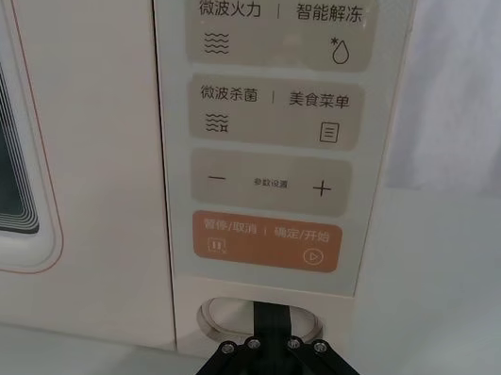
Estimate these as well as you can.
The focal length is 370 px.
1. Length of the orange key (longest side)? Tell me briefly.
Lengthwise, the orange key comes in at around 2.3 inches.
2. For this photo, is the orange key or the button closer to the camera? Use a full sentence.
When the orange key and the button are compared by distance to the camera, the closer is the orange key.
